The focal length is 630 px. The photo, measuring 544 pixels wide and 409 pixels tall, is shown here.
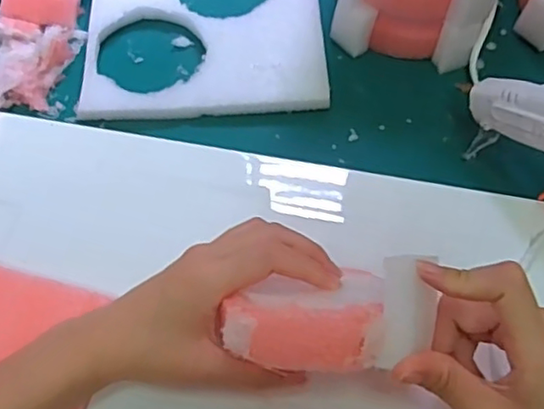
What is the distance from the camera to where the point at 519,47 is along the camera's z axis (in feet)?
1.561

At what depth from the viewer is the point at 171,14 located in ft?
1.562

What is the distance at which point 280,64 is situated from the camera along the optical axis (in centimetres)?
44.8

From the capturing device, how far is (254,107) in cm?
44.4

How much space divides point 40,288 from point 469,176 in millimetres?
283

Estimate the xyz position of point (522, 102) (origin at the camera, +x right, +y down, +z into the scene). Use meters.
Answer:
(0.145, -0.060, 0.365)

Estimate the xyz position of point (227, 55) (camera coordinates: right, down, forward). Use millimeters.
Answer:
(-32, -110, 452)

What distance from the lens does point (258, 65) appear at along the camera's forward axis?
0.447m

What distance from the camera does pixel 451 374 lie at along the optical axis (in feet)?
0.900

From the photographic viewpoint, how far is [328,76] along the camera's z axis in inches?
17.57

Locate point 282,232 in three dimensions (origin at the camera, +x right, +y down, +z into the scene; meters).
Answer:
(0.005, 0.014, 0.326)

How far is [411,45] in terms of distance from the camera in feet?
1.504

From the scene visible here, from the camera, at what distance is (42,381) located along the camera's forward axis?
30.0 cm

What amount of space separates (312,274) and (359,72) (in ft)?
0.693

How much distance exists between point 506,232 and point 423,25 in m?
0.155

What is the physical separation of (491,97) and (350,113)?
0.330 ft

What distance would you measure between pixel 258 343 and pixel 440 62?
27.4 centimetres
